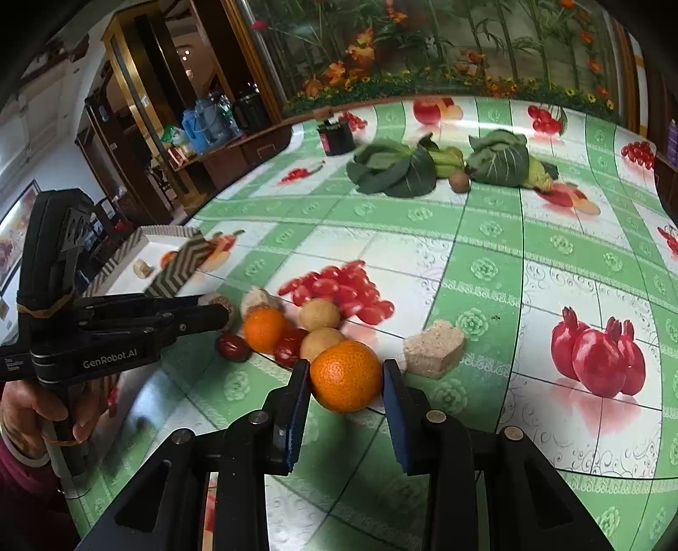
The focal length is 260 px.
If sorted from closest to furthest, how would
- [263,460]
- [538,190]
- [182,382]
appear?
[263,460] < [182,382] < [538,190]

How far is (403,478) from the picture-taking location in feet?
0.335

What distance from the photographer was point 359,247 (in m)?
0.217

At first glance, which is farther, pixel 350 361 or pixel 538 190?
pixel 538 190

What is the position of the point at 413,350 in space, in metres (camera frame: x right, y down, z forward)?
(0.037, 0.024, 0.126)

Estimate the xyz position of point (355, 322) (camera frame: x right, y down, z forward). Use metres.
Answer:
(0.010, 0.013, 0.169)

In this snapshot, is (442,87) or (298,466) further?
(442,87)

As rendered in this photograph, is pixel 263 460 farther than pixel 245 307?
No

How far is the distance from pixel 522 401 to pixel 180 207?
437.4 centimetres

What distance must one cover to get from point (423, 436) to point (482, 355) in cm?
8.0

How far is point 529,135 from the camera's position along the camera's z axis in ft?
0.880

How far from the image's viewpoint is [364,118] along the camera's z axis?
0.421m

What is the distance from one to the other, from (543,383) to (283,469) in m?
0.135

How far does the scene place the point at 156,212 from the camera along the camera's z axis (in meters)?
2.835

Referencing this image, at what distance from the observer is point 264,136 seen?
1.192m

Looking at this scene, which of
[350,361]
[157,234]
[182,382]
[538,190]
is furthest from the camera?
[157,234]

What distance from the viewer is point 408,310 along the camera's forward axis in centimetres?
16.3

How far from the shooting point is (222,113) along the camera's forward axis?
46.84 inches

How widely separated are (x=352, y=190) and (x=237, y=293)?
181 millimetres

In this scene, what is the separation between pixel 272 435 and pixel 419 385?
0.282ft

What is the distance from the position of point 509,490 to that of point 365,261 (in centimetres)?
18.1

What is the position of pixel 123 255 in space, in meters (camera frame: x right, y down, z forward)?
(-0.387, -0.082, 0.341)

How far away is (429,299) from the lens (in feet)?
0.538
